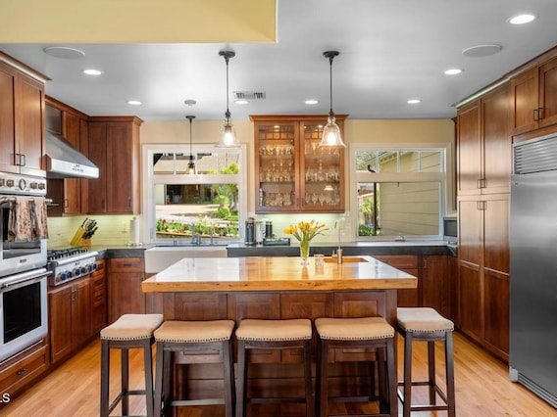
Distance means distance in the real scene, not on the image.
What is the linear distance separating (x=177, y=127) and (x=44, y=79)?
211 cm

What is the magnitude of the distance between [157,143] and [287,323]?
3.83 metres

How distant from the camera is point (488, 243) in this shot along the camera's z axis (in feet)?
13.5

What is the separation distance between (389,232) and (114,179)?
3.66 meters

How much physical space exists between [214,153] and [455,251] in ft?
10.6

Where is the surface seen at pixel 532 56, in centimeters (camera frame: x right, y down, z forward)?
(193, -116, 332)

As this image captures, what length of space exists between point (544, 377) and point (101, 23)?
3717 mm

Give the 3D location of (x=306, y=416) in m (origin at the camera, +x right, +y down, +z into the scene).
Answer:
(0.18, 1.31, 2.76)

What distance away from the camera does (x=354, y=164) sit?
5.77 m

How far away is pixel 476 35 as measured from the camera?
2956 mm

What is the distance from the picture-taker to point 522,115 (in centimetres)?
354

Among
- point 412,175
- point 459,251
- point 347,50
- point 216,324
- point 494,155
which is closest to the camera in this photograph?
point 216,324

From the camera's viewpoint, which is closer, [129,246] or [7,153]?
[7,153]

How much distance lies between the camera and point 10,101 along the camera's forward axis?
3328mm

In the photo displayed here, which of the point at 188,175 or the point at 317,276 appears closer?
the point at 317,276

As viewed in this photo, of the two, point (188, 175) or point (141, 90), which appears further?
point (188, 175)

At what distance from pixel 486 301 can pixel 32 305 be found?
3981 millimetres

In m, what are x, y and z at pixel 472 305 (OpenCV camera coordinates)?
(1.98, 1.00, 4.48)

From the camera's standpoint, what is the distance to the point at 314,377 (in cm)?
305

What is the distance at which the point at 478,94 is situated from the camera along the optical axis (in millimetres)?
4362

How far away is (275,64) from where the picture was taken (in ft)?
11.5

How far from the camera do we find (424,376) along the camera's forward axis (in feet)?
12.0

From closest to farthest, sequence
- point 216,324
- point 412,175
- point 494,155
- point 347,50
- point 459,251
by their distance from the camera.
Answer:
point 216,324
point 347,50
point 494,155
point 459,251
point 412,175
